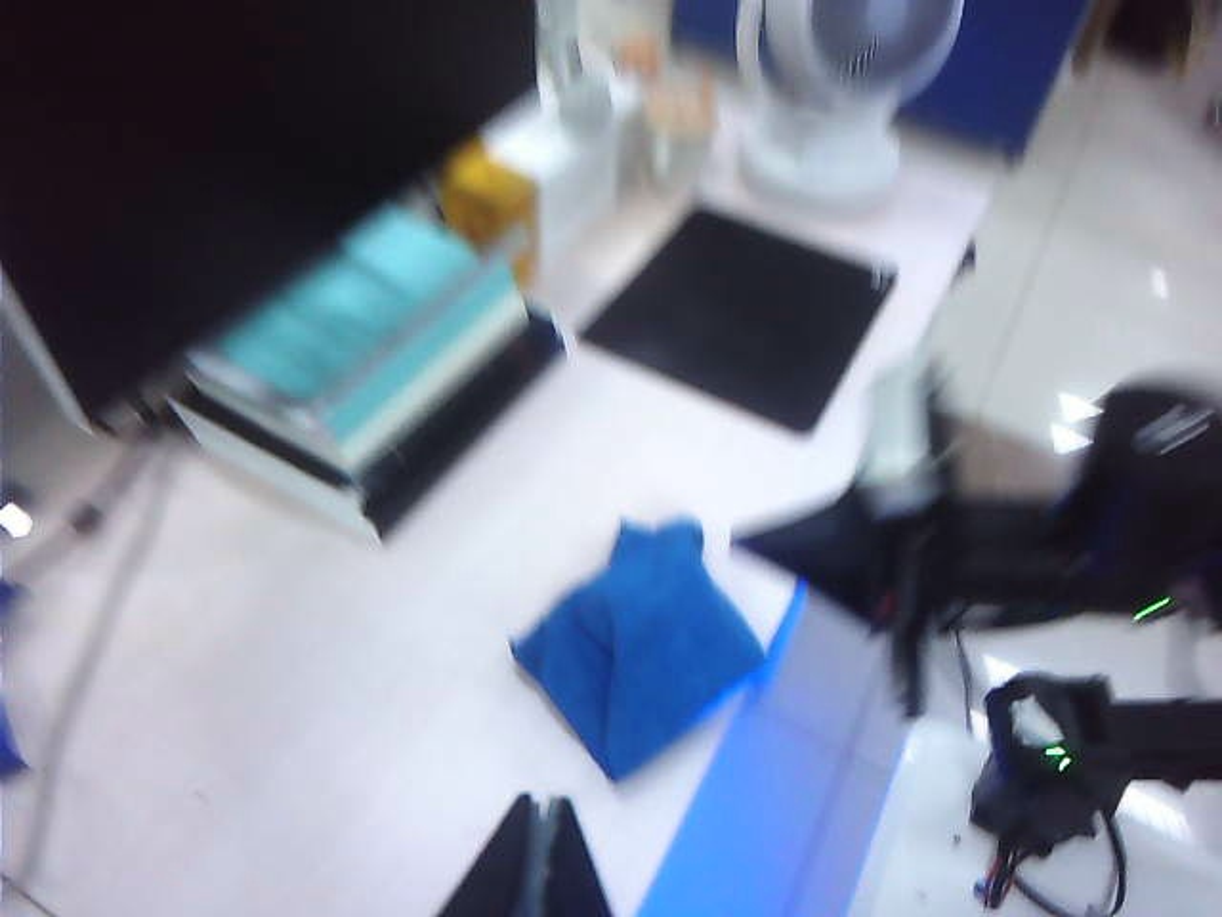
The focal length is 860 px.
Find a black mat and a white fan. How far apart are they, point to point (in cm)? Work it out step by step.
Black mat: pixel (737, 316), depth ≈ 95.8 cm
White fan: pixel (821, 94), depth ≈ 98.5 cm
Difference across the image ≈ 27.2 cm
Depth difference = 98.5 - 95.8 = 2.7 cm
Straight-line distance = sqrt(difference across the image^2 + depth difference^2) = sqrt(27.2^2 + 2.7^2) = 27.3 cm
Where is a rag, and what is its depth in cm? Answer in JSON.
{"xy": [640, 652], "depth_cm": 62.4}
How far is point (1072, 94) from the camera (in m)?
3.047
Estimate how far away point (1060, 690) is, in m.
0.542
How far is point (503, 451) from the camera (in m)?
0.813
